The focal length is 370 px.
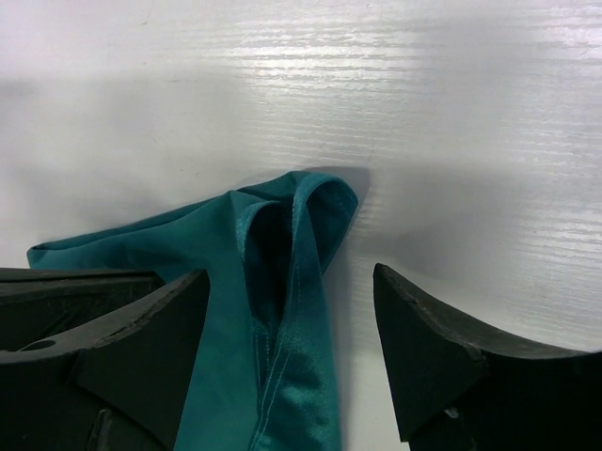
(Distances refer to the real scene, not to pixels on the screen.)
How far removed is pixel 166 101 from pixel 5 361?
0.15 metres

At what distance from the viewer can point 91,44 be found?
7.15 inches

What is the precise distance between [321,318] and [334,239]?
0.128ft

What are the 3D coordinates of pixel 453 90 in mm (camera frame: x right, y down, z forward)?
(53, -48, 128)

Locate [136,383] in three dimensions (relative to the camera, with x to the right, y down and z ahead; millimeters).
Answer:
(-38, 36, 85)

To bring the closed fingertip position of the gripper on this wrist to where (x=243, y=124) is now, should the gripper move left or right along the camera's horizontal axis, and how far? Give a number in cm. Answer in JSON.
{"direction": "left", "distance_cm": 2.1}

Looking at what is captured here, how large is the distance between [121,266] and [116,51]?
4.48 inches

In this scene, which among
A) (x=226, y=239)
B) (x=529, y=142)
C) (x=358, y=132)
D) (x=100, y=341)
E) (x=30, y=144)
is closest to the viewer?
(x=100, y=341)

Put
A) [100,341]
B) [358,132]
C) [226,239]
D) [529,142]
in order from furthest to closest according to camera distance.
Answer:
[226,239] → [358,132] → [529,142] → [100,341]

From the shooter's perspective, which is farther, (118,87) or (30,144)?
(30,144)

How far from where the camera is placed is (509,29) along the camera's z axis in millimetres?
116

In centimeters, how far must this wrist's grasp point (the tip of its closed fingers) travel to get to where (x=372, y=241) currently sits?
4.0

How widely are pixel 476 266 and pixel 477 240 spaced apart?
11mm

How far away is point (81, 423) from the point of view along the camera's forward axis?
6.6 centimetres

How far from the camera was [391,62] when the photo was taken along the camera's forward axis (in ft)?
0.44

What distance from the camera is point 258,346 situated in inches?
7.61

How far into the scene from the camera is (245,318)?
7.71 inches

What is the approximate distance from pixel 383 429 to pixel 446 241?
0.12 m

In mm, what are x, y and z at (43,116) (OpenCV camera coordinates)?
(-150, -65, 213)

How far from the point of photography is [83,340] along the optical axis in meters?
0.08

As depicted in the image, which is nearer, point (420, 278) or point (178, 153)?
point (420, 278)

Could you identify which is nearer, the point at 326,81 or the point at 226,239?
the point at 326,81

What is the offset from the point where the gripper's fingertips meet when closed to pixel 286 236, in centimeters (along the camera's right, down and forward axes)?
(-0.2, -1.6, 1.8)

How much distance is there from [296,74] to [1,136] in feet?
0.69

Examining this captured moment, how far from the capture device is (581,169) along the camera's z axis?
12.2 centimetres

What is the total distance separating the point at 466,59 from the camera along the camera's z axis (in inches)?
4.88

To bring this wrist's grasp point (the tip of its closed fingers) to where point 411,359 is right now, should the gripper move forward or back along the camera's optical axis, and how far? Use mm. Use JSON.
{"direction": "back", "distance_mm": 51}
